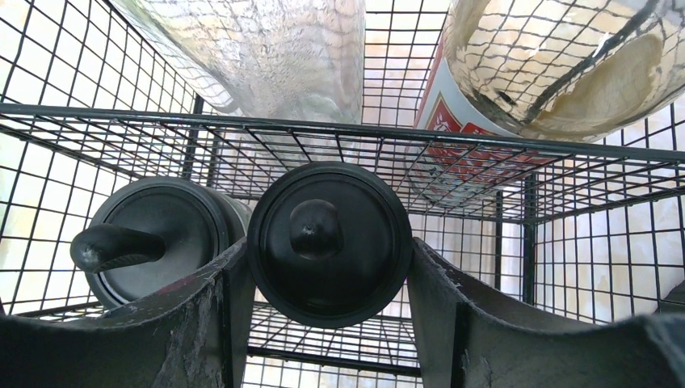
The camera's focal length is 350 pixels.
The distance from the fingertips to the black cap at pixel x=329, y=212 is 48mm.
